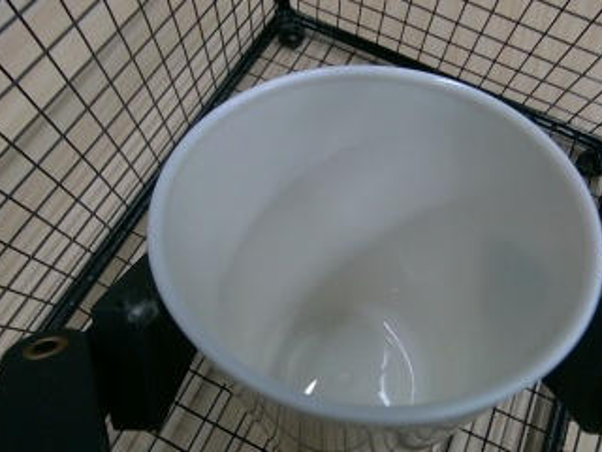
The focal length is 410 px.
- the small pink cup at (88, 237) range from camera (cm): No small pink cup visible
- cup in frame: Yep
